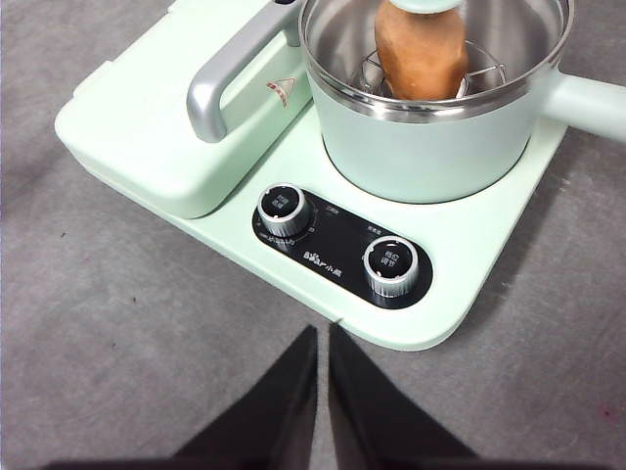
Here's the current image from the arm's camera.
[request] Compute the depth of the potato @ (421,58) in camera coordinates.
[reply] 26.7 centimeters.
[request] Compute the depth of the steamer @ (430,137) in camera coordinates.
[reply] 24.5 centimeters.
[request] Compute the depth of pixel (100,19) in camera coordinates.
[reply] 58.3 centimeters.
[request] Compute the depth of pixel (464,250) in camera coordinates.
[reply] 28.3 centimeters.
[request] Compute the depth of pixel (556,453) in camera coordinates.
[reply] 26.7 centimeters.
